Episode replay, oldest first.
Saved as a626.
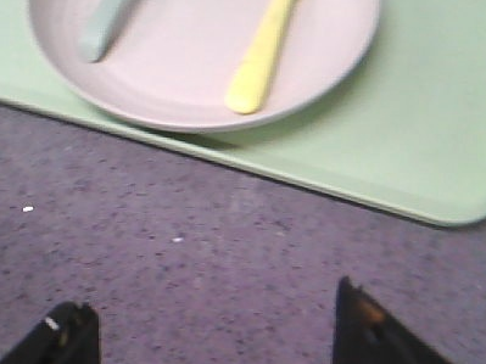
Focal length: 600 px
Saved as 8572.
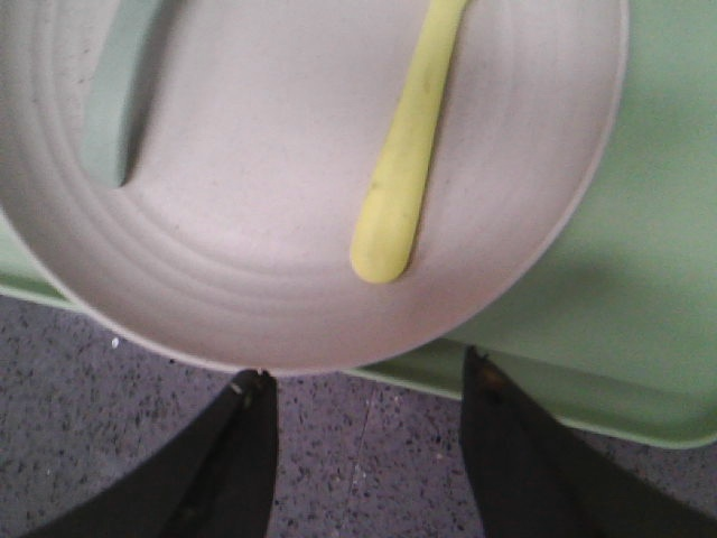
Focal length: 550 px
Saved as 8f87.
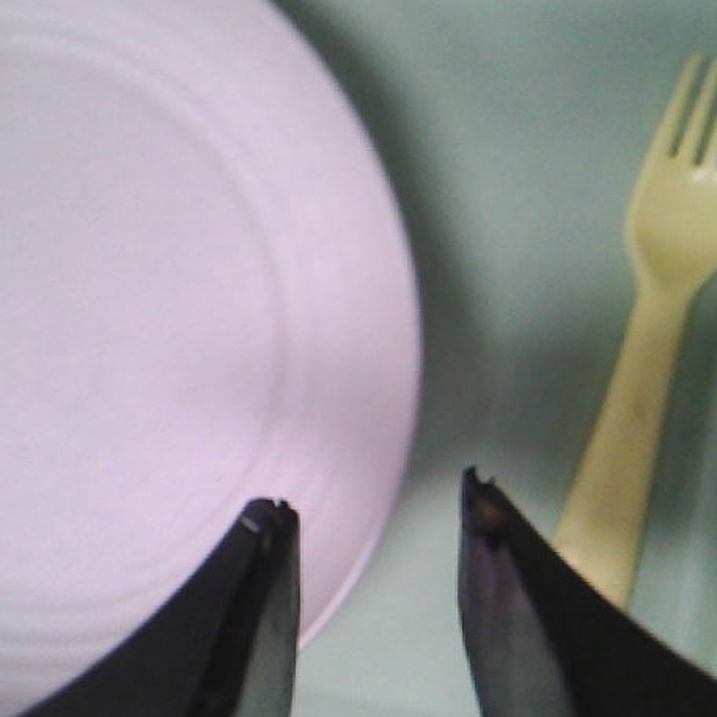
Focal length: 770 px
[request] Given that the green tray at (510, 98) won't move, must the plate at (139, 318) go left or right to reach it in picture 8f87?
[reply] right
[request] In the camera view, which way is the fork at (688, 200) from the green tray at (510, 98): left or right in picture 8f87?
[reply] right
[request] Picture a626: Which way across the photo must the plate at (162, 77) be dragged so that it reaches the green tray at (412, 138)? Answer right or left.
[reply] right
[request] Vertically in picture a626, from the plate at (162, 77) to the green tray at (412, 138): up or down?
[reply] down
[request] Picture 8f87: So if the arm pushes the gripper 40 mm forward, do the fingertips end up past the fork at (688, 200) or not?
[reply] nope
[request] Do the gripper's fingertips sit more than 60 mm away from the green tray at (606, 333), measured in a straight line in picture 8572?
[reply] yep
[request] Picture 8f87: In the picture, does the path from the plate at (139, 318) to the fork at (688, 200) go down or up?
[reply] up
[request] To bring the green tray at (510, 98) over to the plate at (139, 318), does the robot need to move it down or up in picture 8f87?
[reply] down
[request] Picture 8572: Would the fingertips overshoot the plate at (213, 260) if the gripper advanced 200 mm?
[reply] yep
